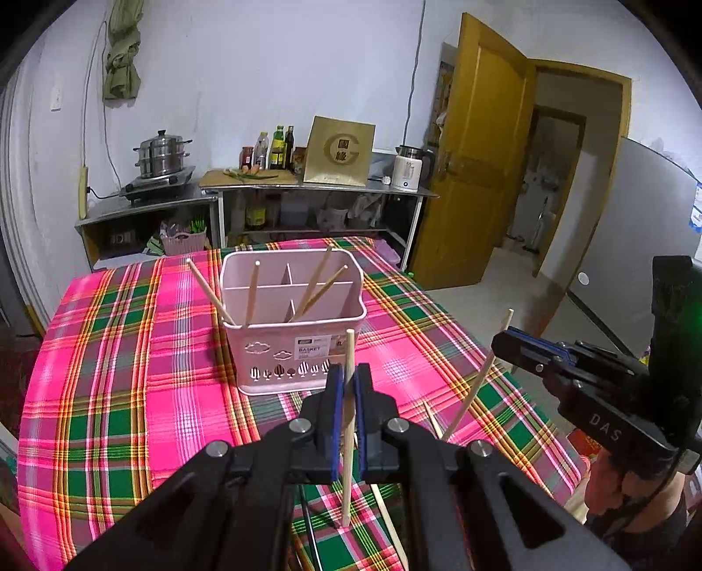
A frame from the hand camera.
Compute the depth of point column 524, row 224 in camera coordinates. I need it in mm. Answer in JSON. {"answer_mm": 3114}
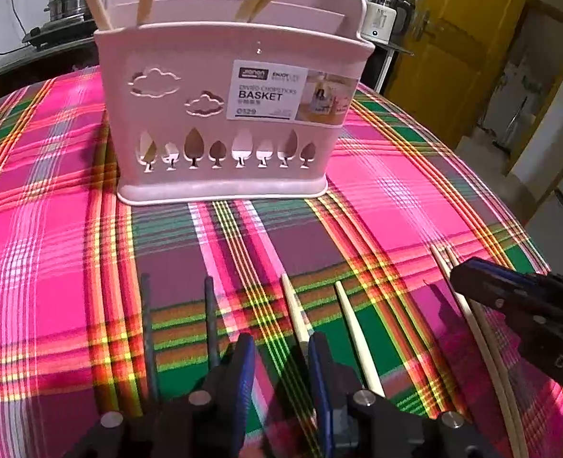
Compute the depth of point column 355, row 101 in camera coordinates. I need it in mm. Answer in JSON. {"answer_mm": 368}
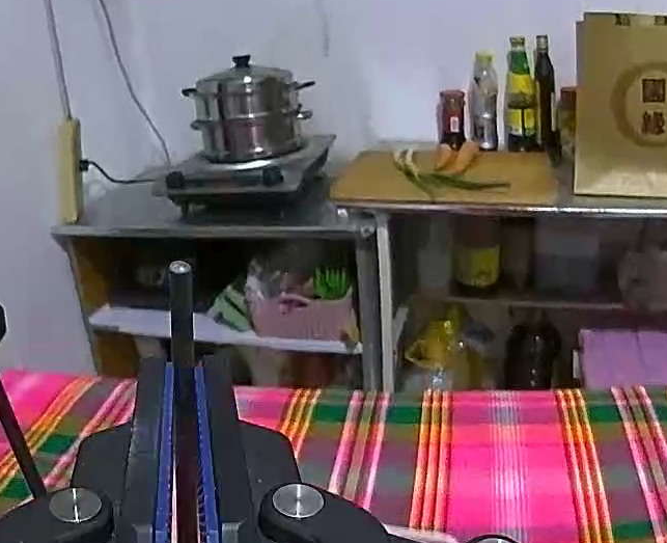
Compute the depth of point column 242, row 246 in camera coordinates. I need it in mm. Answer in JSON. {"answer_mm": 1449}
